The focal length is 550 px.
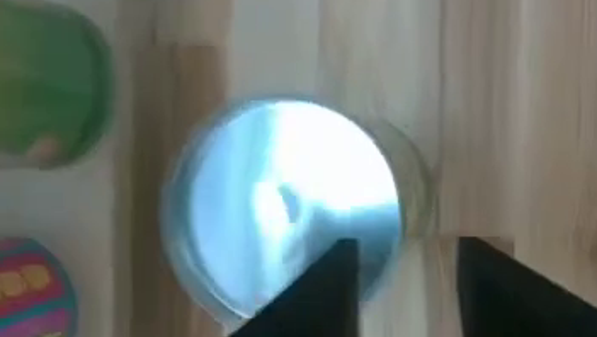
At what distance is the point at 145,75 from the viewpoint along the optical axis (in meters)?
0.272

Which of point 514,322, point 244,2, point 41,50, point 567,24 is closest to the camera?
point 514,322

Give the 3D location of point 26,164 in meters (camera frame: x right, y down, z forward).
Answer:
(-0.098, -0.002, 0.211)

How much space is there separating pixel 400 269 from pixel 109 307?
0.393 feet

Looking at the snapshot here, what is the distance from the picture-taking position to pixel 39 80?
0.190 m

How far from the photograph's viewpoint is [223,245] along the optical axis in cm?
15.0

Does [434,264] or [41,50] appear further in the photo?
[434,264]

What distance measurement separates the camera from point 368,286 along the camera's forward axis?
0.140 meters

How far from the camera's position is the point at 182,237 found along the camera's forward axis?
153 mm

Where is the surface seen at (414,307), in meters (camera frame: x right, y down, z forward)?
(0.050, 0.060, 0.233)

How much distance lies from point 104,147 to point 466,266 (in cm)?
17.2

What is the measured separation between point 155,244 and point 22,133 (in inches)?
3.72

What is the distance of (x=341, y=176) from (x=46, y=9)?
0.132m

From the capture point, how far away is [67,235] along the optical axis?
0.755 ft

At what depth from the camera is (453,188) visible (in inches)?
8.96

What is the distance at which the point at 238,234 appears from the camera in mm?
149

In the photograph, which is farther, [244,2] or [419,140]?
[244,2]
